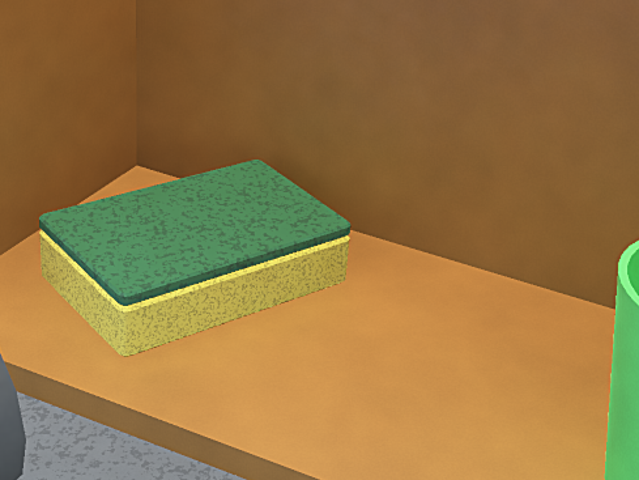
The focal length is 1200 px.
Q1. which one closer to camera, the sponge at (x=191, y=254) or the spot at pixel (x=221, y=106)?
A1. the sponge at (x=191, y=254)

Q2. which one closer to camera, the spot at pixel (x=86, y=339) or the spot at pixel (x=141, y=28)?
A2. the spot at pixel (x=86, y=339)

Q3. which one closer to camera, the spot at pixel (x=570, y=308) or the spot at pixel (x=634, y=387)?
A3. the spot at pixel (x=634, y=387)

